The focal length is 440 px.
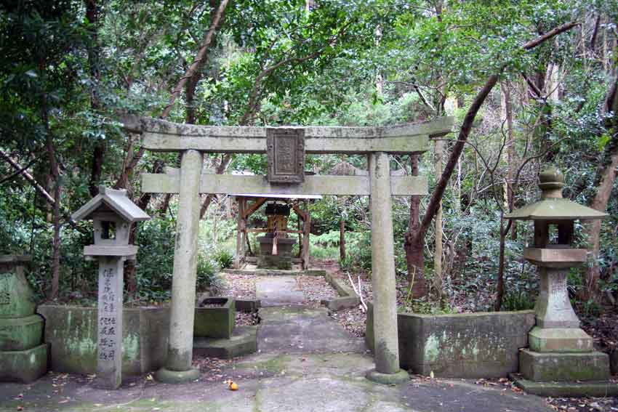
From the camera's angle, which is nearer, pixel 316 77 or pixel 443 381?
pixel 443 381

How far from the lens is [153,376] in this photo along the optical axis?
18.9 feet

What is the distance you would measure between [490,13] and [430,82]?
6.84 feet

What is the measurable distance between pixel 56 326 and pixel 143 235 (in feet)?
9.17

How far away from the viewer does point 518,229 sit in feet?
28.3

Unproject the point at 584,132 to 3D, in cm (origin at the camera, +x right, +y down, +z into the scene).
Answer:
(426, -113, 684)

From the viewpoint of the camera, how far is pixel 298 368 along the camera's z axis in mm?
6230

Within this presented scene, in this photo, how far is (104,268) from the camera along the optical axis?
548 centimetres

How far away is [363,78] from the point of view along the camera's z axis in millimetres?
8750

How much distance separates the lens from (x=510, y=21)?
665 centimetres

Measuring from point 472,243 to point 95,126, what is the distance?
7204 millimetres

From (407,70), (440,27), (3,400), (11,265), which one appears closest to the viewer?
(3,400)

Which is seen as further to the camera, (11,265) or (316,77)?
(316,77)

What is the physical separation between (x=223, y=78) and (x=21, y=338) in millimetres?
6390

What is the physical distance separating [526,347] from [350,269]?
9.21 m

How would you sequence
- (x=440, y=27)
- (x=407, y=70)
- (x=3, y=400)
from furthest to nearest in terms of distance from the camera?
(x=407, y=70)
(x=440, y=27)
(x=3, y=400)

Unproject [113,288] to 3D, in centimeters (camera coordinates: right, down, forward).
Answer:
(-239, 101, 542)

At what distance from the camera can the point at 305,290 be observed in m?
12.9

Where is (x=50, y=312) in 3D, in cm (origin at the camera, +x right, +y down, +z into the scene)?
(-338, 139, 581)

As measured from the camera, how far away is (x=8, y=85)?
509 cm

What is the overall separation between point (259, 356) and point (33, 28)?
17.6 ft

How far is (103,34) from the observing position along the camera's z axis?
738cm

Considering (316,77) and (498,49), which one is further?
(316,77)
